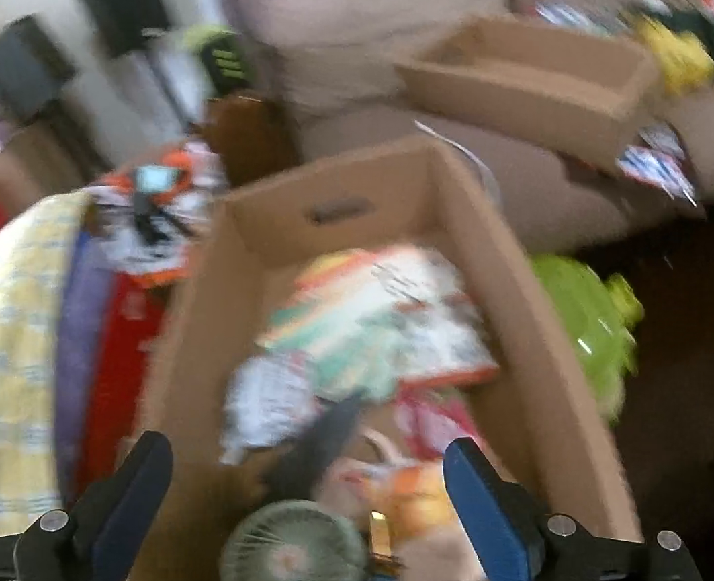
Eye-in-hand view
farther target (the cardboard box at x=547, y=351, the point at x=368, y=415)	the point at x=368, y=415
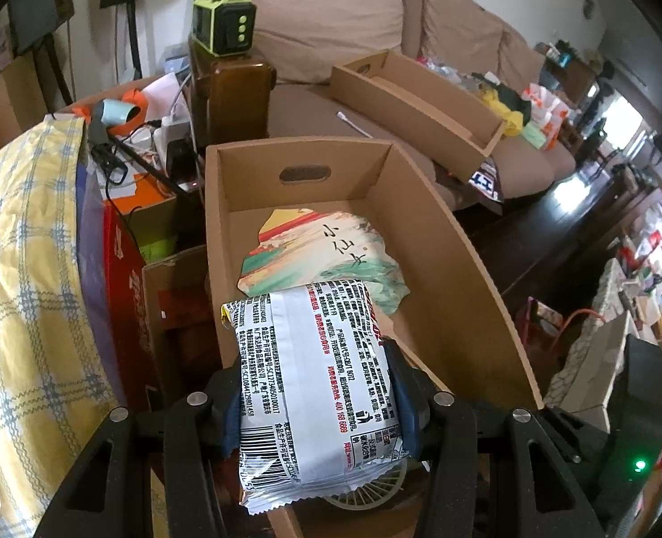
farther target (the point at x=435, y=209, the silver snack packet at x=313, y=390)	the point at x=435, y=209
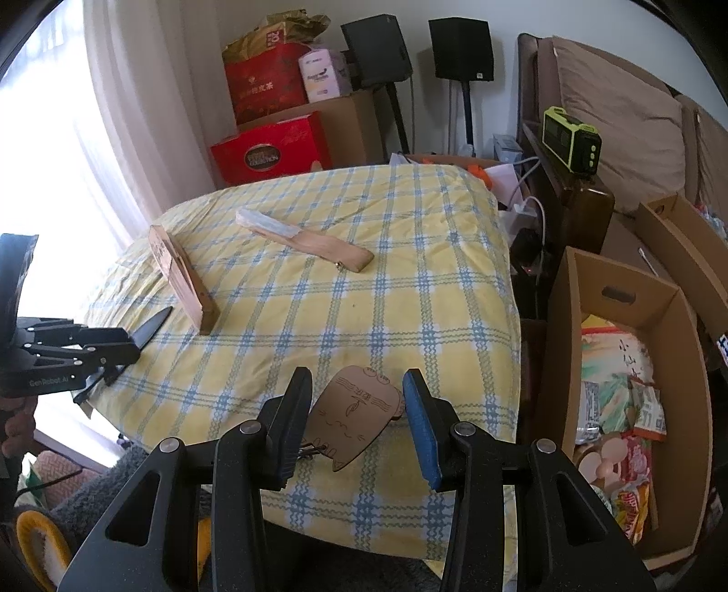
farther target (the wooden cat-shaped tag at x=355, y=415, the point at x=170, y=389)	the point at x=170, y=389
